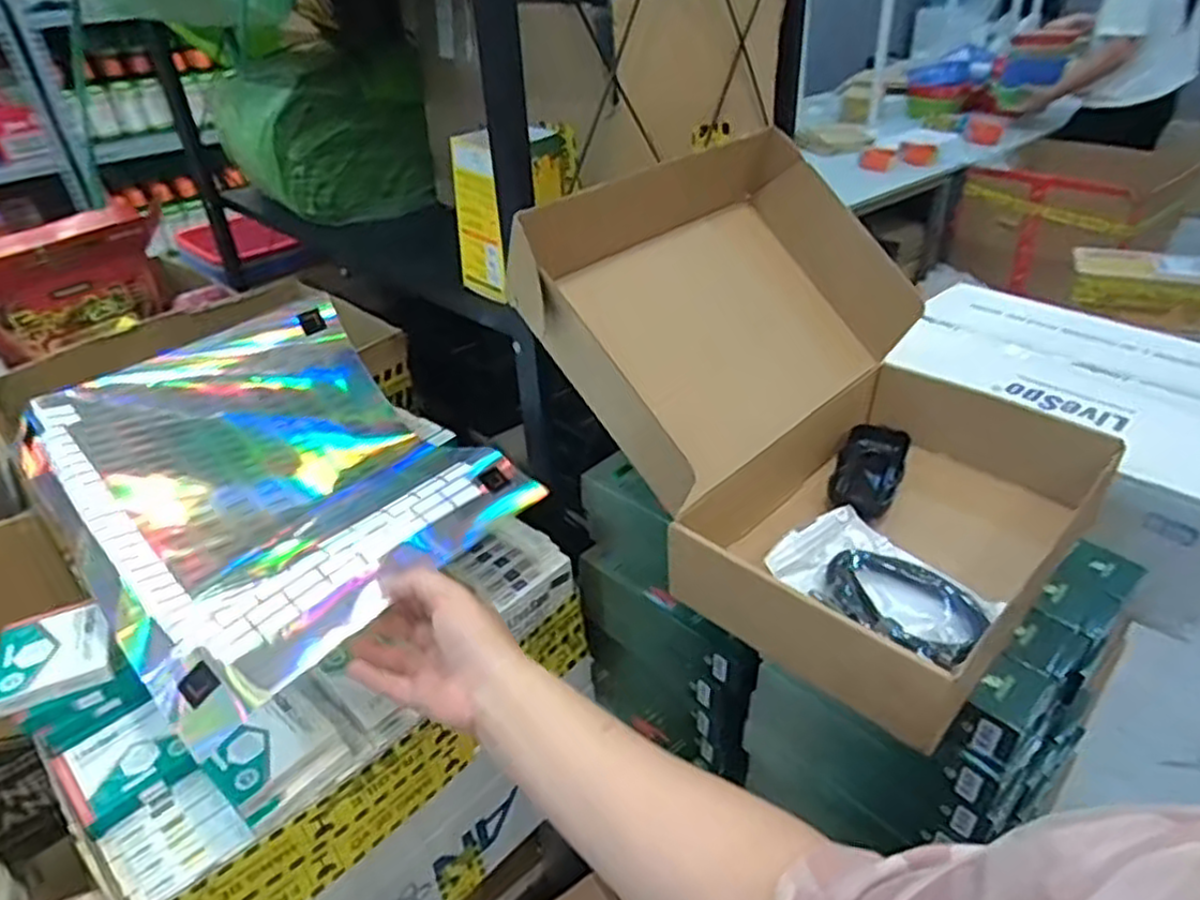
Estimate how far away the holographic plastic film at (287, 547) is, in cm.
61.3
